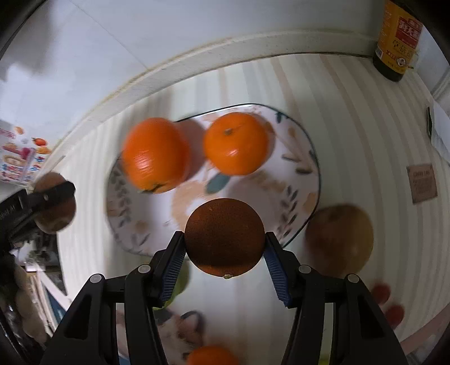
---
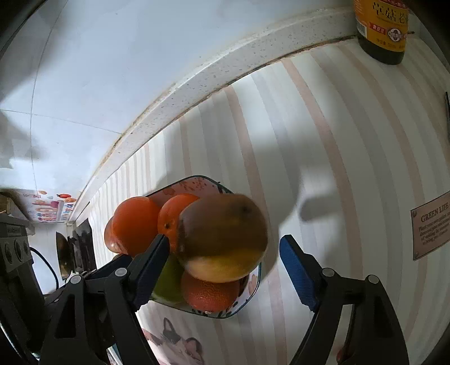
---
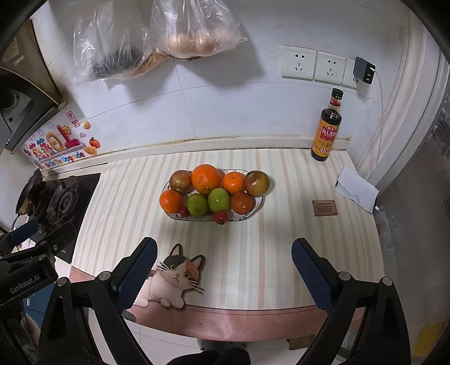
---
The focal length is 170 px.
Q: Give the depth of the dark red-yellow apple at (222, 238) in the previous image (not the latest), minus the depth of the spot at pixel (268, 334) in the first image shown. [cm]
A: -5.2 centimeters
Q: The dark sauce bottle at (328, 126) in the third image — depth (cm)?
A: 38.6 centimeters
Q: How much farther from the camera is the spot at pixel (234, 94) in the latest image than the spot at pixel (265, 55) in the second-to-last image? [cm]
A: 25.6 centimeters
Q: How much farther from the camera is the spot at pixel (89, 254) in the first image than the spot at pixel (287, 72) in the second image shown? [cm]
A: 10.5 centimeters
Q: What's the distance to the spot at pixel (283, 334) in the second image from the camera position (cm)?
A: 13.1 centimeters
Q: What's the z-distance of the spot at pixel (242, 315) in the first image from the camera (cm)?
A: 15.8 centimeters
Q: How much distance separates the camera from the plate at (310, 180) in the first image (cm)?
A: 14.1 centimeters
